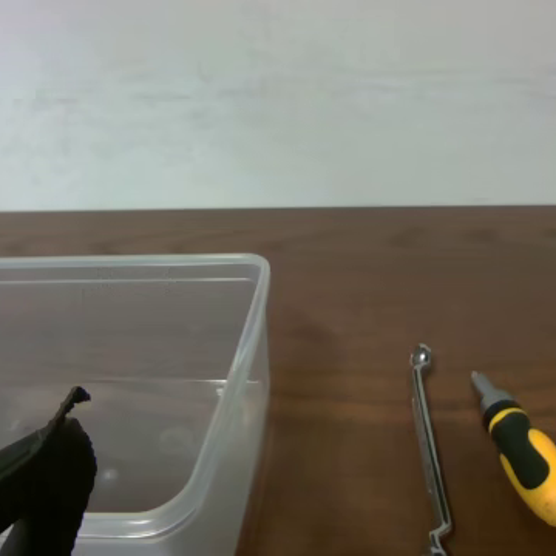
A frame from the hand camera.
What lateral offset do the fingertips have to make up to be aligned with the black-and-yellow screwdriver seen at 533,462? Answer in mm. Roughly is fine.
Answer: 104 millimetres to the right
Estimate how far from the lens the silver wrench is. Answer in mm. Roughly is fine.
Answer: 373 millimetres
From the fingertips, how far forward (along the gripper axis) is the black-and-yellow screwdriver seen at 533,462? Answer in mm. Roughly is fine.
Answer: 120 millimetres
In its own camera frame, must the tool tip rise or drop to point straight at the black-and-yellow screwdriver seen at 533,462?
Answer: Down
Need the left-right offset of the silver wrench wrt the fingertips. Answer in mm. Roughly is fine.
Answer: 69 millimetres to the right
